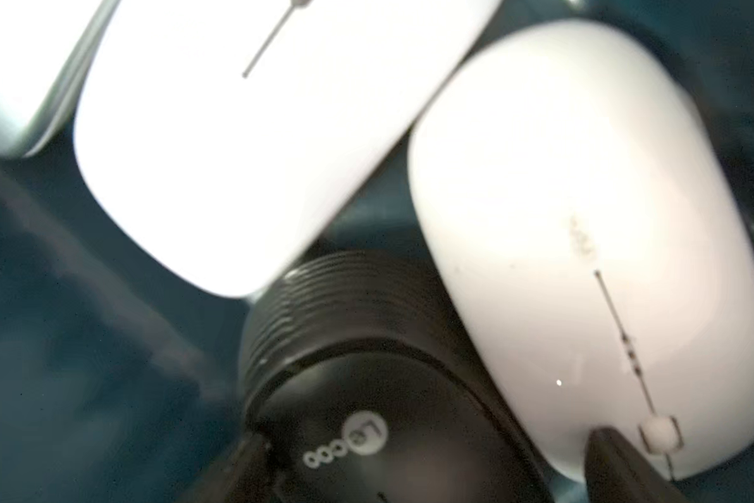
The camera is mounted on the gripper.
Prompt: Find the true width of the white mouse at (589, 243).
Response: 5.5 centimetres

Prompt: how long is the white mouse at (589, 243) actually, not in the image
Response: 9.4 centimetres

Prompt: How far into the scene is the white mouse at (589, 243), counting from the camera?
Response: 8.0 centimetres

